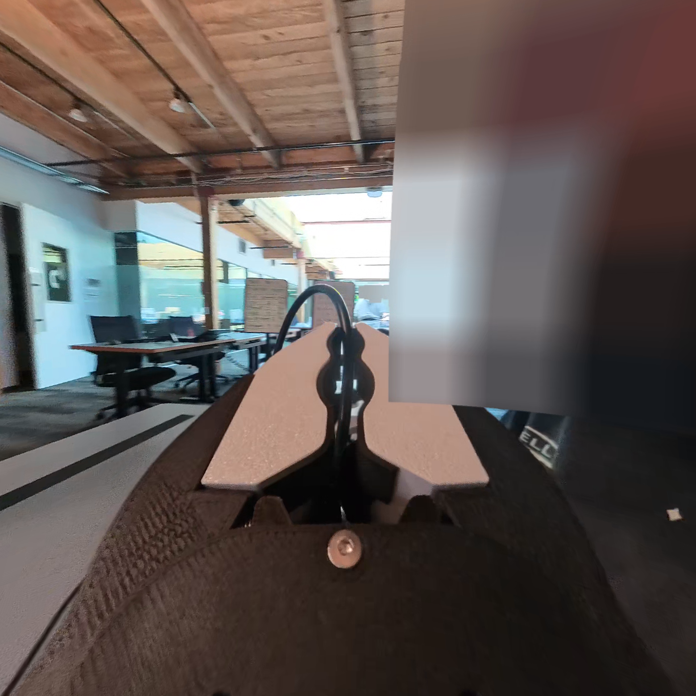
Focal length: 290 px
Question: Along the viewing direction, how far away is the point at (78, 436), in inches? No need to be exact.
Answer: 27

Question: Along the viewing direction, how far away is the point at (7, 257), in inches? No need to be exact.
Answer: 147

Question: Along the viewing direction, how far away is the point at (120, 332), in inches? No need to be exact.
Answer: 113

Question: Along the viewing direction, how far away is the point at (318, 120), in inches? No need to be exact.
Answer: 144

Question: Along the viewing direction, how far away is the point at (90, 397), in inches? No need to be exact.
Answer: 141

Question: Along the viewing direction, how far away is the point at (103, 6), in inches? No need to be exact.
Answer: 91

